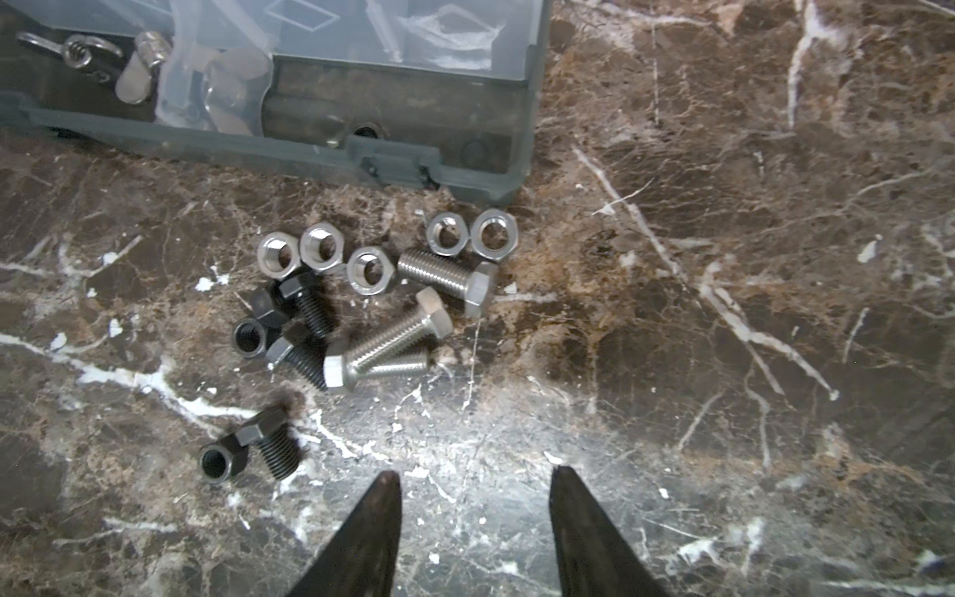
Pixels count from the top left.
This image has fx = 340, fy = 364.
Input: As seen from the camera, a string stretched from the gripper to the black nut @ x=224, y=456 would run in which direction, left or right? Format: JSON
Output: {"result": "left"}
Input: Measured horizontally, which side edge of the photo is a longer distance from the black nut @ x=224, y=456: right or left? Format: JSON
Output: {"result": "right"}
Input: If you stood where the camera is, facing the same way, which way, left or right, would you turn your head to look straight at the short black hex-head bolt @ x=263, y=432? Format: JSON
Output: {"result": "left"}
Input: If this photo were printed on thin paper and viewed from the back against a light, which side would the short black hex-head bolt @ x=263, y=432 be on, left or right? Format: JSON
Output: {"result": "right"}
